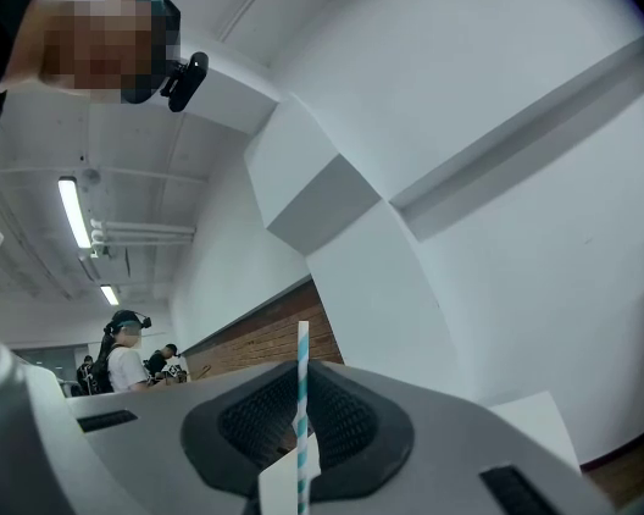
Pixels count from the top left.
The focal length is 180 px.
Give the depth of the blue-and-white striped straw seen at column 304, row 394 relative to the camera. In centimetres, please. I'd estimate 9 cm.
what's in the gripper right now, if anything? a blue-and-white striped straw
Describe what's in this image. A wide-angle gripper view of a white-walled room with ceiling lights, a striped straw upright at the dark gripper tips, a person with a pixelated face at the top left, and other people wearing head gear in the background.
How far back from point column 190, row 184 is point column 145, row 293 along the optical axis? In centimetres, please. by 149 cm
How far does point column 405, row 314 lie from the point of view of this shot? In centimetres, please. 51 cm from the camera.
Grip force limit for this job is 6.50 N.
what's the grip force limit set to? The grip force limit is 6.50 N.
At what distance from the camera does point column 314, row 175 appear? In centimetres, please. About 55 cm from the camera.
